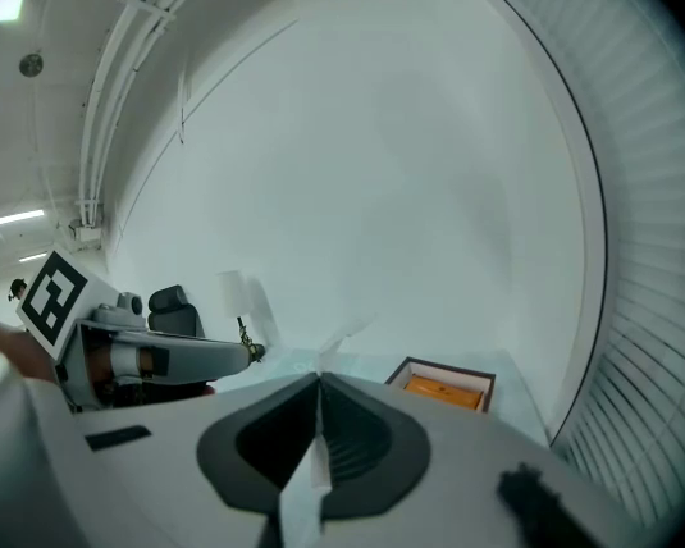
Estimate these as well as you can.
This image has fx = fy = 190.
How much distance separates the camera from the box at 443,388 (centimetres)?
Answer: The depth is 33.9 centimetres.
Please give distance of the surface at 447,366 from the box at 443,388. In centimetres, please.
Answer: About 5.7 centimetres.
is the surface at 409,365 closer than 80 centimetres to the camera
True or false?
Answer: True
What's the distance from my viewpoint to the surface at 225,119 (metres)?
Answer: Maybe 0.664 metres.
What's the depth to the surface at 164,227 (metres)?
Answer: Looks like 1.031 metres.
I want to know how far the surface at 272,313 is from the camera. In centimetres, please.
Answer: Somewhere near 77.2 centimetres.
